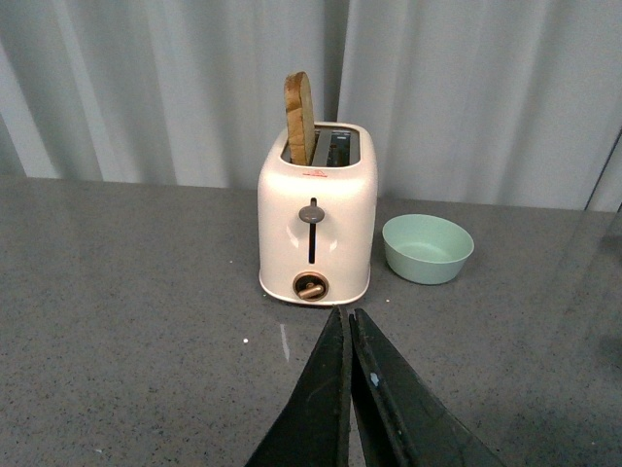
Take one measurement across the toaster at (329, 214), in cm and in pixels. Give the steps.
Physical size: about 12.0 cm
Edge pixels: (258, 214), (374, 214)
Size in the image = 374 - 258 = 116 px
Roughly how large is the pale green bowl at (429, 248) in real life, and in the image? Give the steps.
Physical size: about 11.0 cm
Edge pixels: (384, 241), (466, 257)
Size in the image = sqrt((466 - 384)^2 + (257 - 241)^2) = 84 px
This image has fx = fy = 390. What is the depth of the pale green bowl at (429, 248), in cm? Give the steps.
Depth = focal length * physical size / size in the image = 390 * 11.0 / 84 = 51.1 cm
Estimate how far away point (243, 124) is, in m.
0.684
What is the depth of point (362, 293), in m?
0.446
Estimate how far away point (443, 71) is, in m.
0.595
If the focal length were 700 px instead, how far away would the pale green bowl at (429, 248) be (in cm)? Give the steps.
Depth = focal length * physical size / size in the image = 700 * 11.0 / 84 = 91.7 cm
